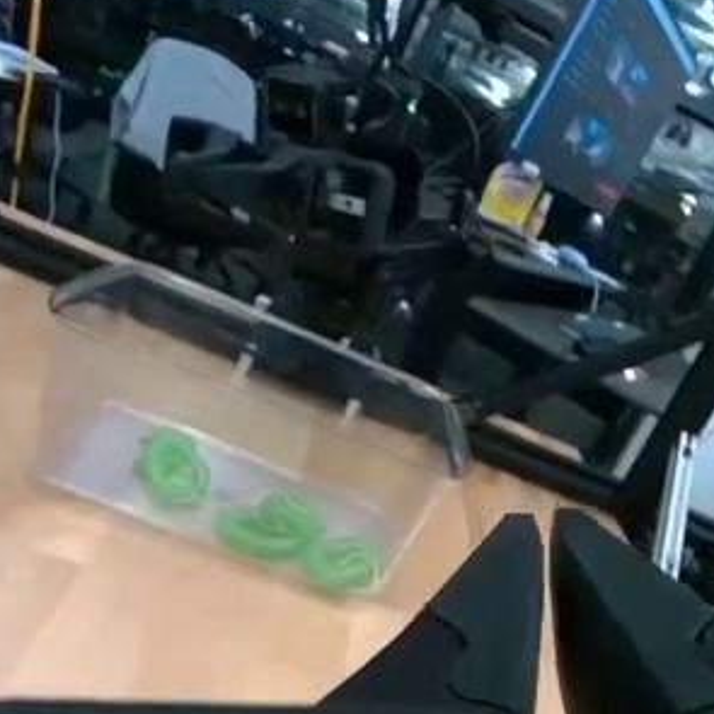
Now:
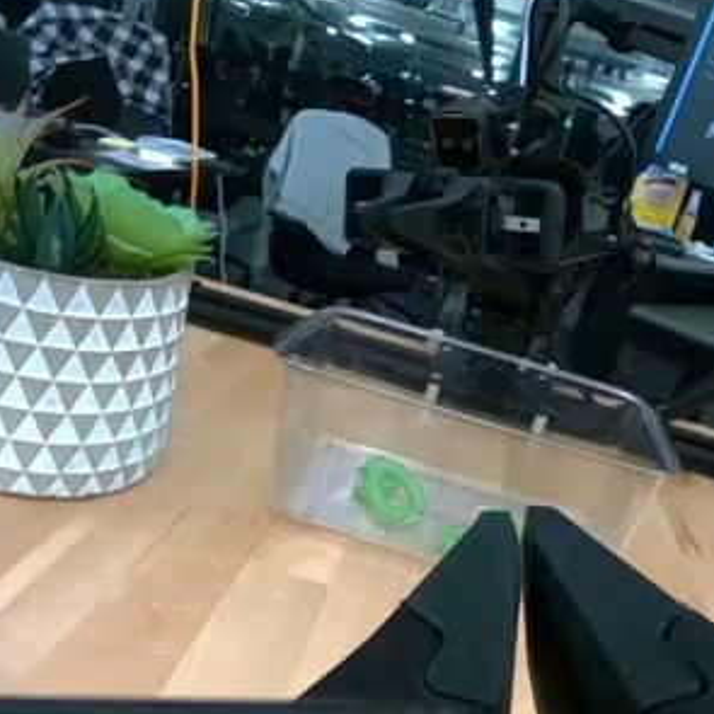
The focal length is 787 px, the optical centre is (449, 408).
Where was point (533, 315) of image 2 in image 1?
[360, 296]
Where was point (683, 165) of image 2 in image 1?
[536, 166]
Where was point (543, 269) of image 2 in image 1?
[363, 253]
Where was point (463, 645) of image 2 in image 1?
on the gripper
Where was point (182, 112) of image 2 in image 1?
[21, 15]
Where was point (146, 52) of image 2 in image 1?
out of view
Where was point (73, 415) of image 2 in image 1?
out of view
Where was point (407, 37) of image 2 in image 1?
out of view
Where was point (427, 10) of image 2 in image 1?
out of view
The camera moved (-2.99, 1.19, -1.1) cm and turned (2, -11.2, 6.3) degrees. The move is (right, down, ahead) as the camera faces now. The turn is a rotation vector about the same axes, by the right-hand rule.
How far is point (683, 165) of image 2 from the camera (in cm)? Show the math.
Same point in image 1: (536, 166)
Lens distortion: small
Corrected for the turn = (536, 166) rotated by (-2, 11.2, -6.3) degrees = (668, 170)
Shift in x = 668 - 683 = -15 px
Pixels from centre = 668 - 449 = 219 px
Depth = (focal length * move right - pixels from centre * move ahead) / shift = (787 * (-2.99) - 219 * (-1.1)) / (-15) = (-2353.13 - (-240.9)) / (-15) = -2112.23 / (-15) = 140.8 cm
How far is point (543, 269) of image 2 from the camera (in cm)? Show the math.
Same point in image 1: (363, 253)
Lens distortion: small
Corrected for the turn = (363, 253) rotated by (-2, 11.2, -6.3) degrees = (502, 284)
Shift in x = 502 - 543 = -41 px
Pixels from centre = 502 - 449 = 53 px
Depth = (focal length * move right - pixels from centre * move ahead) / shift = (787 * (-2.99) - 53 * (-1.1)) / (-41) = (-2353.13 - (-58.3)) / (-41) = -2294.83 / (-41) = 56.0 cm
